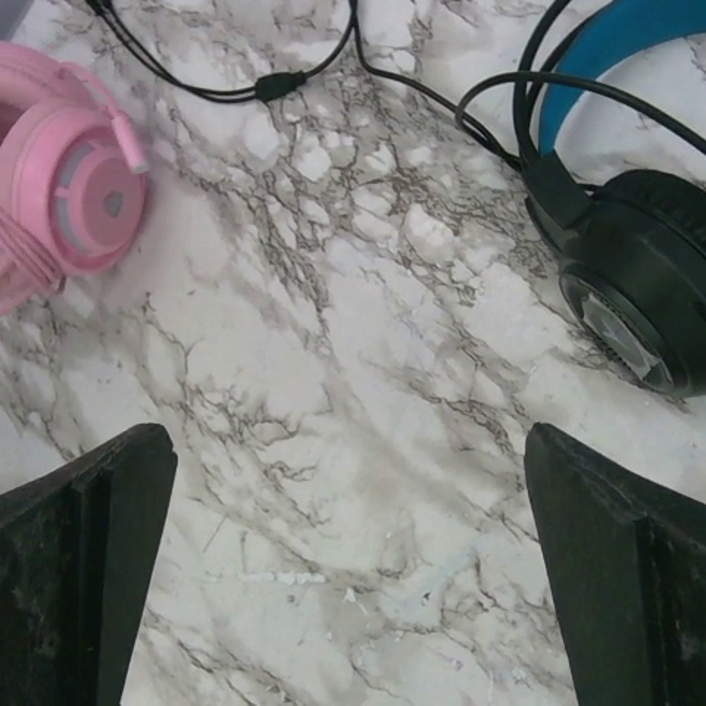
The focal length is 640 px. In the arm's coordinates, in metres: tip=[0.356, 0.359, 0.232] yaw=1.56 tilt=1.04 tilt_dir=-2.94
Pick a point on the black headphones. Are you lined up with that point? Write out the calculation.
Black headphones: at (683, 294)
Spot straight below the gripper: (494, 439)
Offset right in the picture ≈ 0.086 m
Offset up in the picture ≈ 0.052 m
Picture right, in the arm's axes = (cos(yaw), sin(yaw)) = (cos(1.56), sin(1.56)) = (0.011, 1.000)
Picture up, in the arm's axes = (-sin(yaw), cos(yaw)) = (-1.000, 0.011)
Move = offset right × picture right + offset up × picture up = 0.086 × (0.011, 1.000) + 0.052 × (-1.000, 0.011) = (-0.051, 0.087) m
Target = tip + move = (0.356, 0.359) + (-0.051, 0.087) = (0.305, 0.446) m
Distance to move = √((-0.051)² + 0.087²) = 0.101 m
Lined up (within 0.02 m)? 0.101 ≥ 0.02, so no
